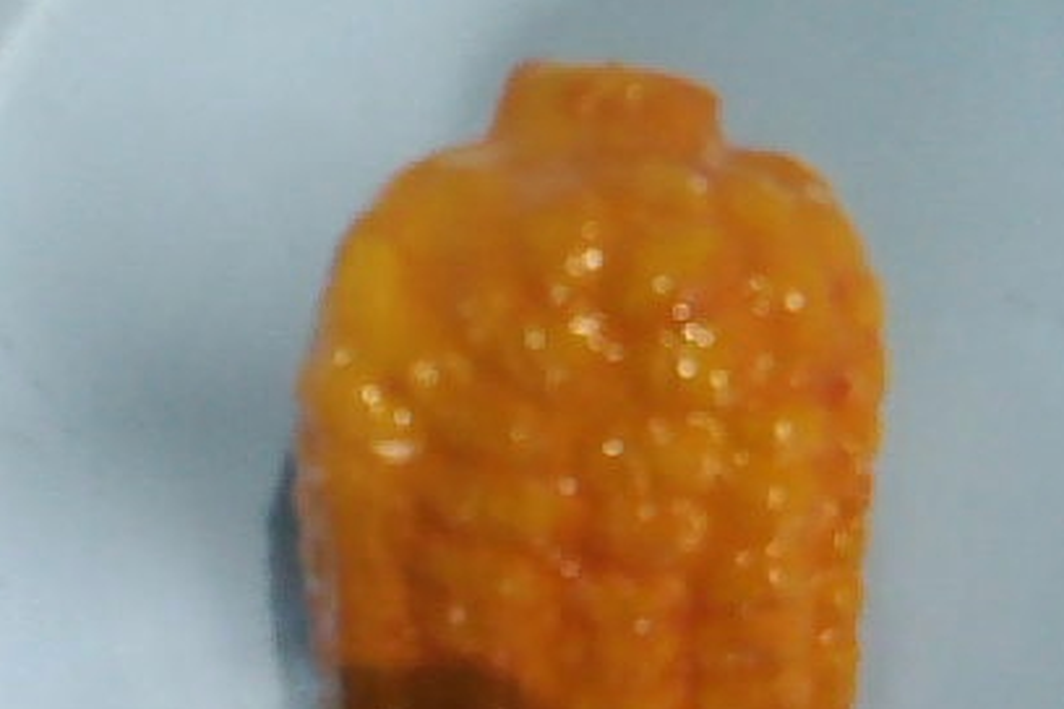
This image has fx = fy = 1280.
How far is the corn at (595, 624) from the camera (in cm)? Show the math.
True span ≈ 3.7 cm
Edges: (319, 624), (854, 624)
Apparent span = 854 − 319 = 535 px
Distance = focal length × true span / apparent span = 1280 × 3.7 / 535 = 8.9 cm
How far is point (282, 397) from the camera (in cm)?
13.4
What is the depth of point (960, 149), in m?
0.124
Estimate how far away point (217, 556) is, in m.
0.138
